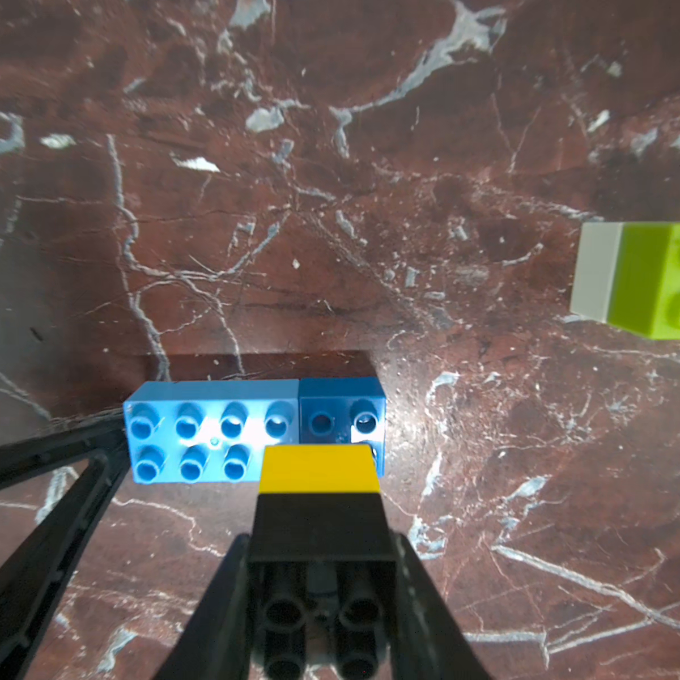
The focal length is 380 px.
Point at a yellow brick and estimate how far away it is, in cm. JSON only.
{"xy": [319, 467], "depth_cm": 10.8}
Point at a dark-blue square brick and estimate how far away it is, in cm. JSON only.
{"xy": [339, 412], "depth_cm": 14.0}
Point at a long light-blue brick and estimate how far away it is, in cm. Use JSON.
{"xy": [207, 430], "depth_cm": 14.1}
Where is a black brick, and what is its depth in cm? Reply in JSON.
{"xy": [321, 523], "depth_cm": 9.1}
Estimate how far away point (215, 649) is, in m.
0.062
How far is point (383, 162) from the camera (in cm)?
13.8
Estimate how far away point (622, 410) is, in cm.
16.2
